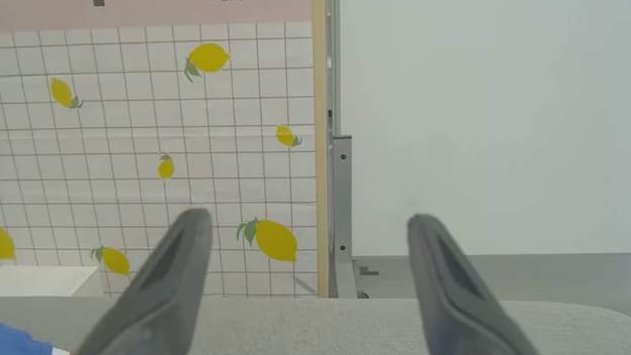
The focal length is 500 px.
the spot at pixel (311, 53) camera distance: 875 millimeters
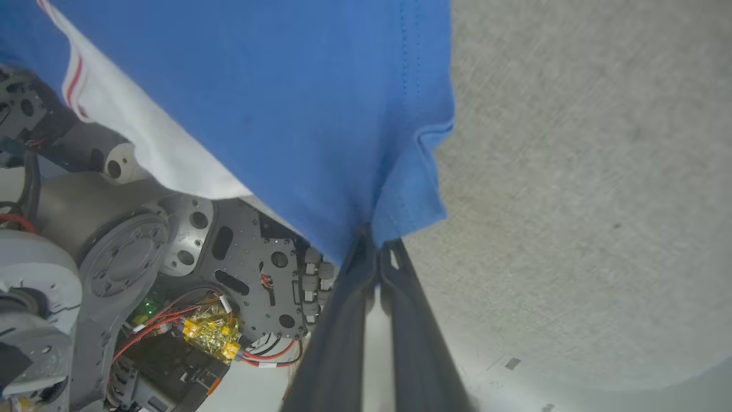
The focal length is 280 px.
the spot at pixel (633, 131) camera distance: 110 millimeters
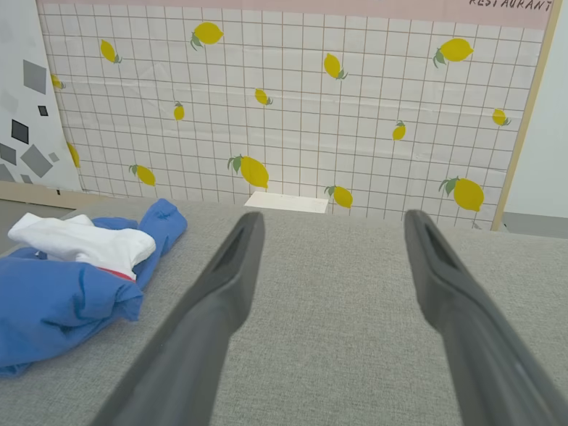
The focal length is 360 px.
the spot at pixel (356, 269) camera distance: 348 millimeters
